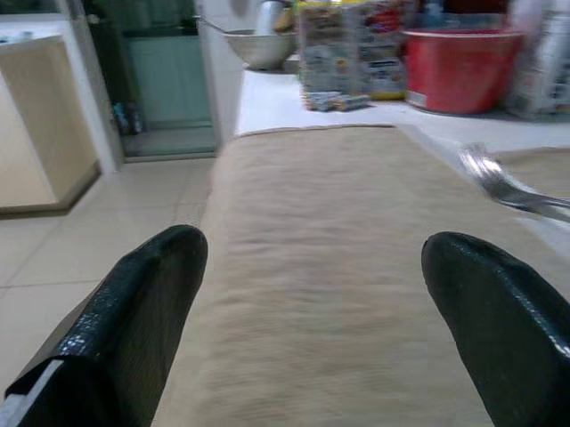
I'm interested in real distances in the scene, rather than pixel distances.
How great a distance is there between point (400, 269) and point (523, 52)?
330 millimetres

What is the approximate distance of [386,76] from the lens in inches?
17.88

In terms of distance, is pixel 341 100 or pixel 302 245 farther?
pixel 341 100

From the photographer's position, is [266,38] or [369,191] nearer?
[369,191]

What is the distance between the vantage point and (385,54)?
44.1cm

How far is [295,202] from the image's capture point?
242 mm

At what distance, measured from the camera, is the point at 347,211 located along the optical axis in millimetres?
230

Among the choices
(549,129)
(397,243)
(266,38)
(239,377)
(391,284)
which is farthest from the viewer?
(266,38)

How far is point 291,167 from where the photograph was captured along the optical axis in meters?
0.292

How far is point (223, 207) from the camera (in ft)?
0.809

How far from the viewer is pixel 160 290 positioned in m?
0.074

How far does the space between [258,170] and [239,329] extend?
165mm

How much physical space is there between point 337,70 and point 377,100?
65 mm

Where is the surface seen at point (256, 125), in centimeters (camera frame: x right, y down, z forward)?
(-3.4, -9.5, 39.5)

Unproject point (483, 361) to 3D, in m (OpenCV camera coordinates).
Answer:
(0.042, 0.032, 0.076)

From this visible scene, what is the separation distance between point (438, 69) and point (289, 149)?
0.201m

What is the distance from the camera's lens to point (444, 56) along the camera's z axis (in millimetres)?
379
